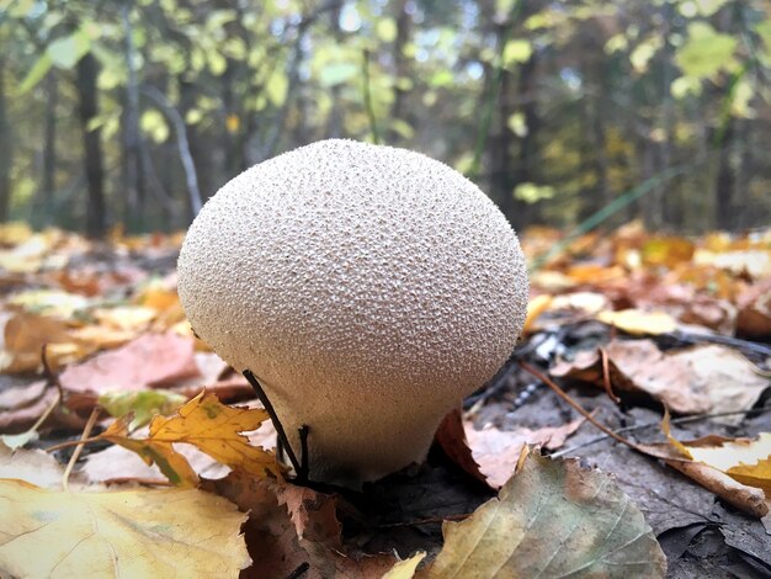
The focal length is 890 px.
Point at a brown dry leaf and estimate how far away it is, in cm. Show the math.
Position in the image: (675, 375)
Edge pixels: (554, 365), (766, 387)
Apparent span = sqrt((766 - 554)^2 + (387 - 365)^2) = 213 px
Actual span: about 6.2 cm
Depth = focal length * actual span / apparent span = 890 * 6.2 / 213 = 25.9 cm
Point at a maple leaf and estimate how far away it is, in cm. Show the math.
Position in the image: (202, 435)
Edge pixels: (100, 436), (275, 455)
Apparent span = sqrt((275 - 100)^2 + (455 - 436)^2) = 176 px
Actual span: about 3.6 cm
Depth = focal length * actual span / apparent span = 890 * 3.6 / 176 = 18.2 cm
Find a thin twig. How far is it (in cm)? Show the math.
Position in the image: (580, 408)
Edge pixels: (520, 361), (650, 455)
Apparent span = sqrt((650 - 520)^2 + (455 - 361)^2) = 160 px
Actual span: about 4.3 cm
Depth = focal length * actual span / apparent span = 890 * 4.3 / 160 = 23.9 cm
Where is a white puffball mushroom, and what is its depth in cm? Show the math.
Position in the image: (356, 297)
Edge pixels: (213, 196), (479, 386)
Apparent span = sqrt((479 - 213)^2 + (386 - 196)^2) = 327 px
Actual span: about 6.7 cm
Depth = focal length * actual span / apparent span = 890 * 6.7 / 327 = 18.2 cm
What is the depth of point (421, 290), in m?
0.179
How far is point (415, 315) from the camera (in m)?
0.178
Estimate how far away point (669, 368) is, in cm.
26.1
